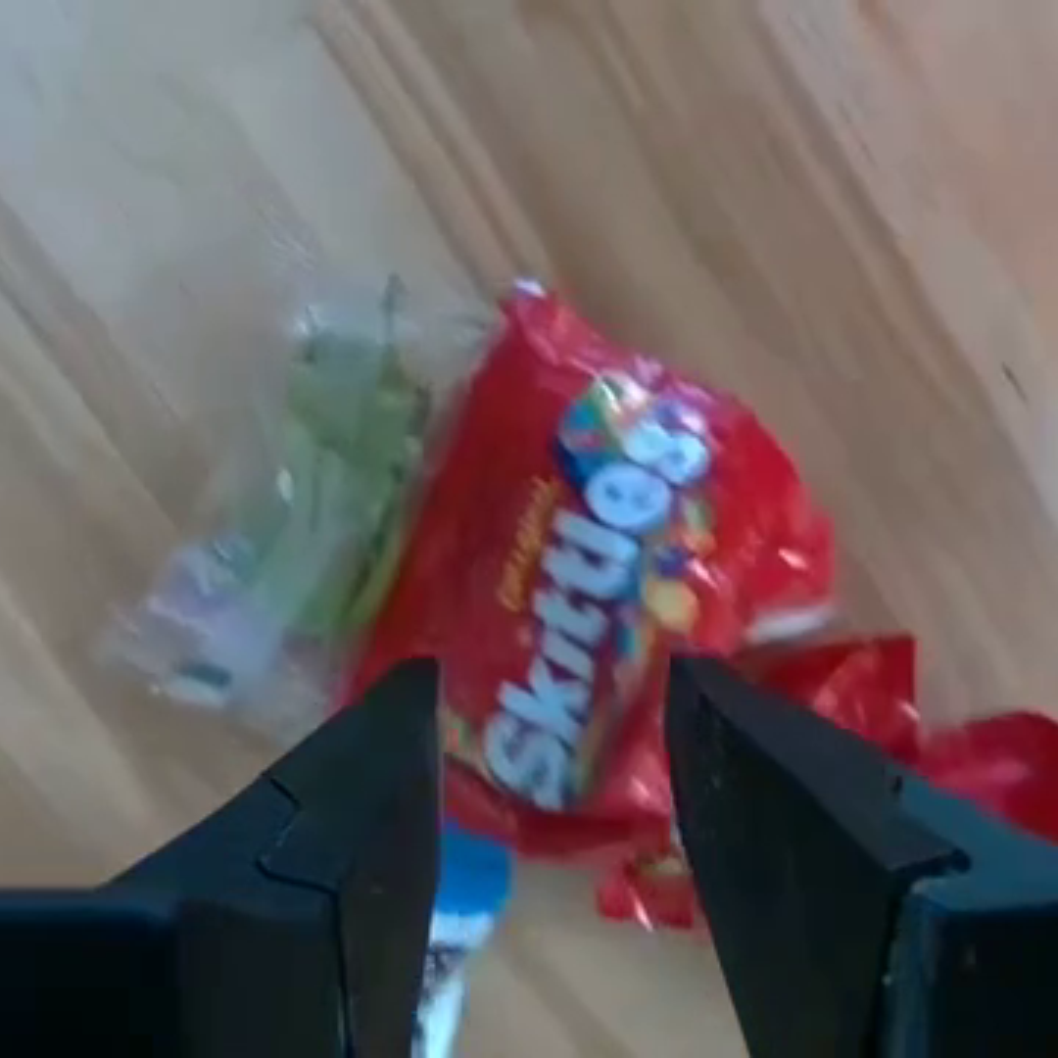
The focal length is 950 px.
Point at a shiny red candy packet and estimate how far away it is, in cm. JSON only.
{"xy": [618, 530], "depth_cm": 12.9}
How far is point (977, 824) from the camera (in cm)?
6.7
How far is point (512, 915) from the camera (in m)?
0.163
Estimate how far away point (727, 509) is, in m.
0.131
